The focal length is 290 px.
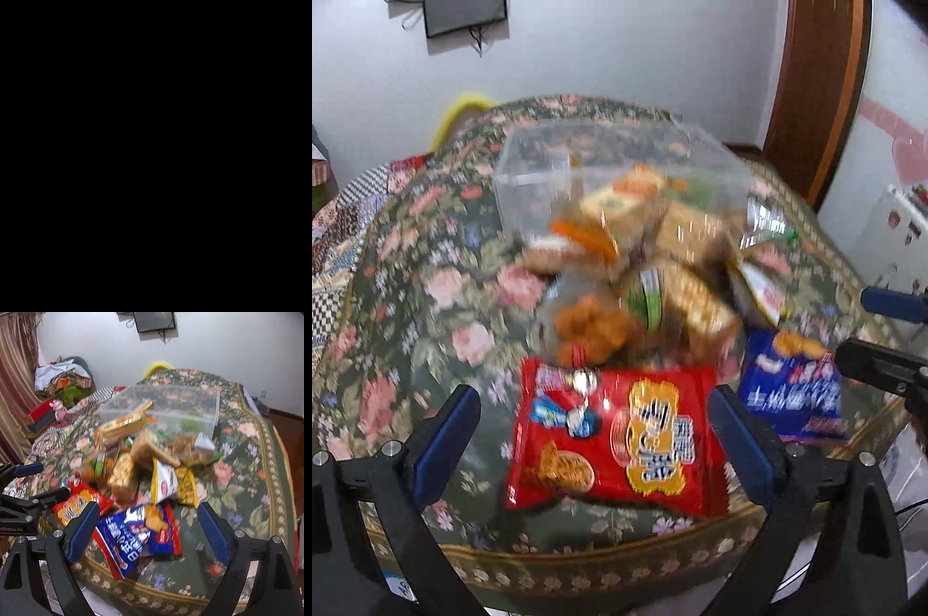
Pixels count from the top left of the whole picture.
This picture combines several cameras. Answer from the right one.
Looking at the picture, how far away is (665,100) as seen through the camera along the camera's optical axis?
4.960ft

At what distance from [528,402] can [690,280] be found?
0.130 meters

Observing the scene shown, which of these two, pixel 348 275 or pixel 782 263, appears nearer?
pixel 782 263

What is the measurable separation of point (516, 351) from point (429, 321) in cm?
8.2

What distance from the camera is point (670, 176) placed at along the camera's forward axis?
241 millimetres

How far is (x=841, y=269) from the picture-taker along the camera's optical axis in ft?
0.971

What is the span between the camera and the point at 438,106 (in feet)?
3.317

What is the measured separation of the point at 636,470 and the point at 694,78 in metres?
2.092

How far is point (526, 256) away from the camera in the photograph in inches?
9.35

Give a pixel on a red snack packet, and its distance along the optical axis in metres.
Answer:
[618,441], 0.137 metres

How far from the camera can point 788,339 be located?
0.583ft

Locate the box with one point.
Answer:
(594, 157)

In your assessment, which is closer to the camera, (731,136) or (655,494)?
(655,494)

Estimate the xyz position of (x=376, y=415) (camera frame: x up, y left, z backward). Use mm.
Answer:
(-86, 186, -155)

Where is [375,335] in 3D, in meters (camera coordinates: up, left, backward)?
(-0.028, 0.241, -0.213)

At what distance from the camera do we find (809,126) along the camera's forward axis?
1427 millimetres

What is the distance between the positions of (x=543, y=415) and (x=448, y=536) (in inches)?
4.21

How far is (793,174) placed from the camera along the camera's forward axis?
69.57 inches

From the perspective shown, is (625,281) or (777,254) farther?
(777,254)
